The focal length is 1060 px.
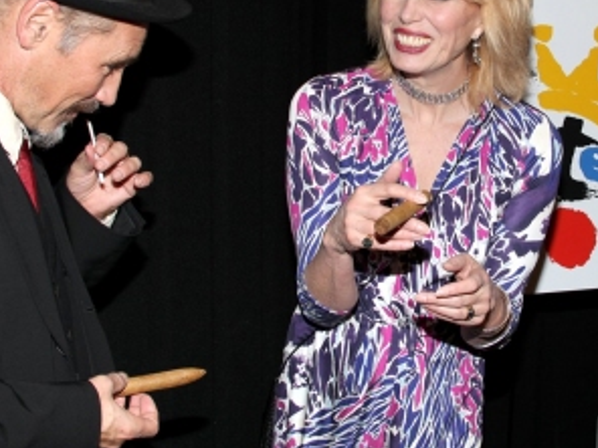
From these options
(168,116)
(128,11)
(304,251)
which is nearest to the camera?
(128,11)

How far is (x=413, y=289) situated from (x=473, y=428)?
14.5 inches

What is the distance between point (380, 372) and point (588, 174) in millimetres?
1542

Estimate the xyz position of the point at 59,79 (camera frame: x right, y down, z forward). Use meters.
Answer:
(-0.42, -0.26, 1.92)

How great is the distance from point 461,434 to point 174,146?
128 cm

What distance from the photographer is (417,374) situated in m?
2.37

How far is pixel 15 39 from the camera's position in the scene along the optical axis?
1877mm

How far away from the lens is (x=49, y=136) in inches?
79.7

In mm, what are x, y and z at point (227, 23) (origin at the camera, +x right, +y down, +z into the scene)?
(-211, -597, 3169)

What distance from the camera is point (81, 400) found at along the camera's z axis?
1.78 meters

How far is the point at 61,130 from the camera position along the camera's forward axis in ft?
6.74

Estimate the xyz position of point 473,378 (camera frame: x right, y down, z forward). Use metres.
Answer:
(0.41, 0.36, 2.47)

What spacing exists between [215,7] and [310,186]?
1021 millimetres

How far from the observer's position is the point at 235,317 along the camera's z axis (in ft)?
11.0

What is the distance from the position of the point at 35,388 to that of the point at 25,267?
209mm

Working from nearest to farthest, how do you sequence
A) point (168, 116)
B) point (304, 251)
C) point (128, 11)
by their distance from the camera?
1. point (128, 11)
2. point (304, 251)
3. point (168, 116)

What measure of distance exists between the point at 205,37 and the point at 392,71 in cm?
85

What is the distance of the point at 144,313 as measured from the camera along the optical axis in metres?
3.23

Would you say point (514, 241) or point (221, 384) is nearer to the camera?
point (514, 241)

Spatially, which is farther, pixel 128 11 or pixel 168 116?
pixel 168 116

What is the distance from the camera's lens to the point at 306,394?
8.04 ft

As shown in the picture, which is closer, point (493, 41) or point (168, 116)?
point (493, 41)

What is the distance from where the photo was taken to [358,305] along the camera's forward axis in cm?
239
